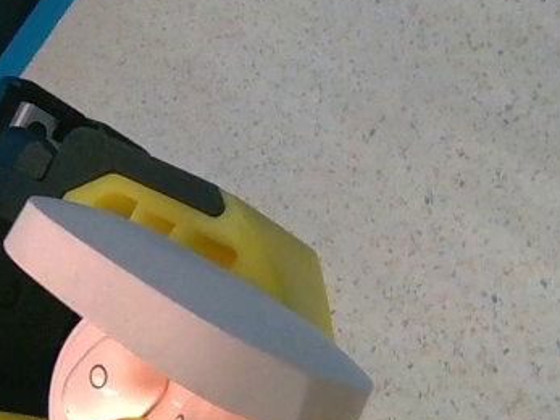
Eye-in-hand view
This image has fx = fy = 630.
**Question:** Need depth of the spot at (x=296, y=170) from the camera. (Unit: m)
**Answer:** 0.46 m

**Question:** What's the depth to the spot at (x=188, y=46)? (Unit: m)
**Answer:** 0.55 m

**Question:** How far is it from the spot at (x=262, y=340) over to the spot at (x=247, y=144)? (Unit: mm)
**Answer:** 415 mm

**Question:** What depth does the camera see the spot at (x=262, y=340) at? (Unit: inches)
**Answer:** 3 in

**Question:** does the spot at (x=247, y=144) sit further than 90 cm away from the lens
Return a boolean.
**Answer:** false

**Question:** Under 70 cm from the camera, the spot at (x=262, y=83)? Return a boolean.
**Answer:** true

